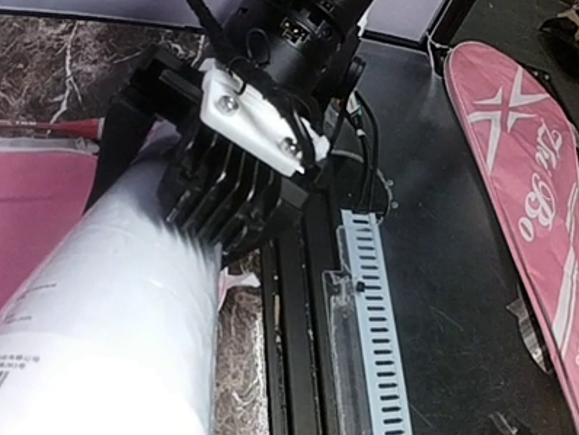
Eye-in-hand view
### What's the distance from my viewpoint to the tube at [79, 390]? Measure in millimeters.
79 mm, roughly.

